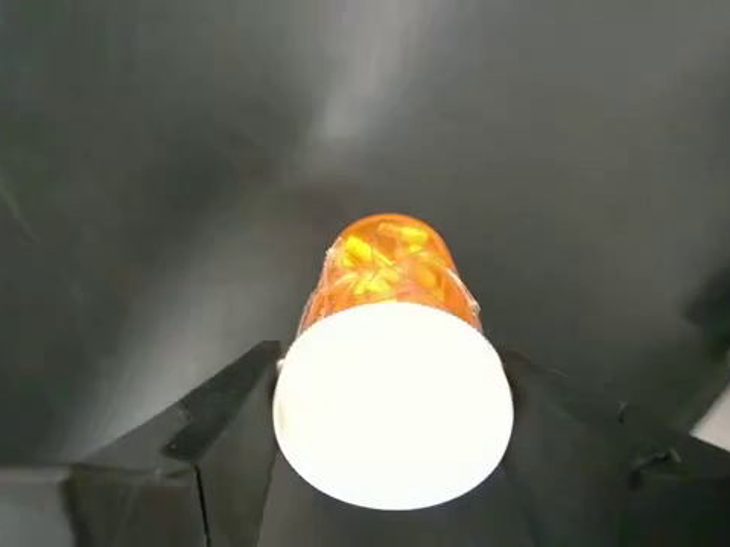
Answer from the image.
Q: Find the distance between the spot at x=46, y=281 and the camera. A rough figure will do.
A: 21cm
Q: Which is nearest the camera out of the spot at x=586, y=131 and the spot at x=723, y=234?
A: the spot at x=586, y=131
Q: What depth would a depth sensor at the camera report for the spot at x=641, y=90? A rough figure will do.
A: 25cm
